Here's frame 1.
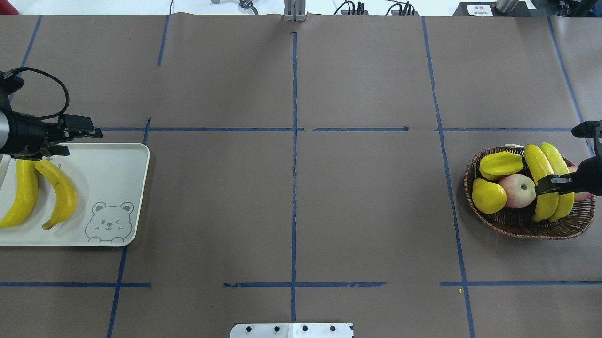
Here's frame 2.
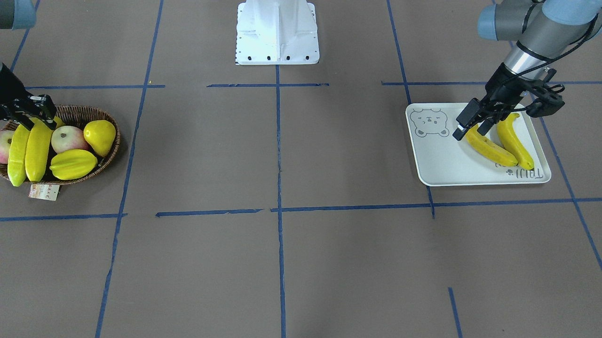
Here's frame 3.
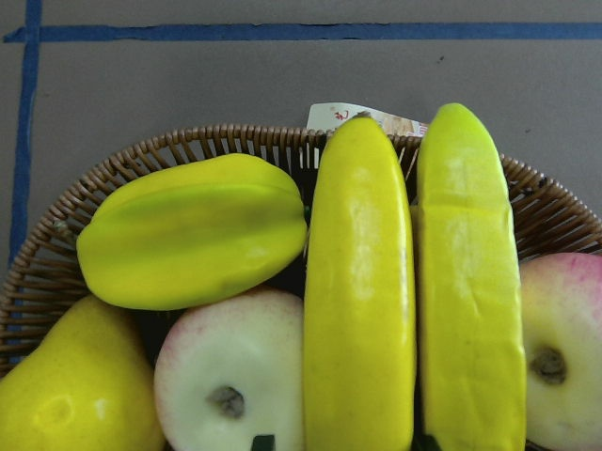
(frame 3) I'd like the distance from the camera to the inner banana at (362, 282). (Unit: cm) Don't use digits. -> fourteen centimetres
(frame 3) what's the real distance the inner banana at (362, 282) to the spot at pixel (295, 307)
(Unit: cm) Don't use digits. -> four centimetres
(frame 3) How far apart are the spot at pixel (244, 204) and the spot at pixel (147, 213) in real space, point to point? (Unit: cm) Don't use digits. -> four centimetres
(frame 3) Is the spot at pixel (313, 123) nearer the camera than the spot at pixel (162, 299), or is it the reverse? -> the spot at pixel (162, 299)
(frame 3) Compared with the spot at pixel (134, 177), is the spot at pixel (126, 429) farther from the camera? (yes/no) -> no
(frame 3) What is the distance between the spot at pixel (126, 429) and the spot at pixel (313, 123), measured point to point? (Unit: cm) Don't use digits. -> seventeen centimetres
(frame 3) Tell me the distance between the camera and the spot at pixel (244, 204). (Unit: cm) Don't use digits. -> eighteen centimetres
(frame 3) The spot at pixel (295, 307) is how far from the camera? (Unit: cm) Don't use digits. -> seventeen centimetres
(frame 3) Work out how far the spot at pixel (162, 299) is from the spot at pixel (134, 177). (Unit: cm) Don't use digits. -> seven centimetres
